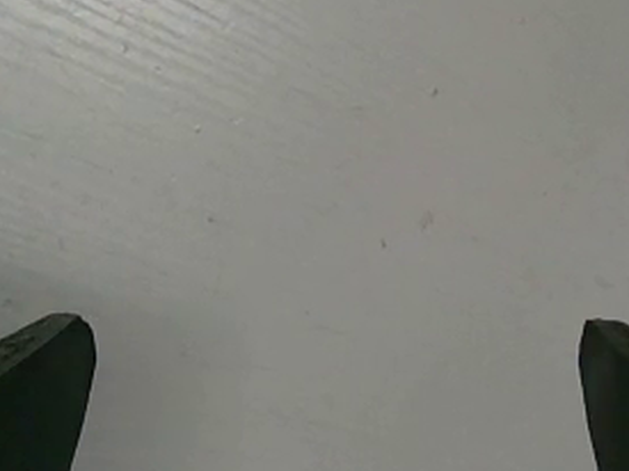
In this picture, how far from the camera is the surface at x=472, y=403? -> Roughly 13.7 inches.
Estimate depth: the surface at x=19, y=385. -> Roughly 4.9 inches.
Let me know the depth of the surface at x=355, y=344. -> That's 12.3 inches.
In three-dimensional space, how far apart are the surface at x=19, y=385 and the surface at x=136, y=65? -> Somewhere around 5.8 inches.
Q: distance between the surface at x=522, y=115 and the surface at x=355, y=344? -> The distance is about 4.1 inches.
